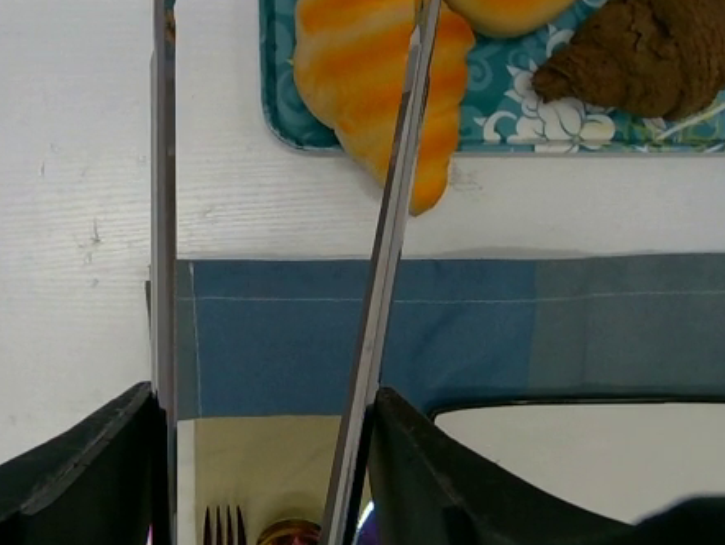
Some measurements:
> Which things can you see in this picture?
There are orange and brown bread-like items, a teal floral tray, a blue, grey and tan cloth, a fork, part of a white dish with a dark rim, a shiny round item partly in view, and the gripper's jaws on a white surface.
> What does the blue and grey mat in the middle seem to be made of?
It seems to be made of woven fabric with visible stitching.
> Pixel (x=7, y=15) is how far from the camera? Answer in m.
0.309
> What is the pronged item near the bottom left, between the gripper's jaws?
A fork
> How far does the camera sit from pixel (x=527, y=146)? Answer in m.
0.343
> depth of the golden-orange ridged croissant near (x=363, y=35)
Answer in m.
0.283
> Tell me the distance from the viewpoint to pixel (x=23, y=232). Answer in m.
0.312
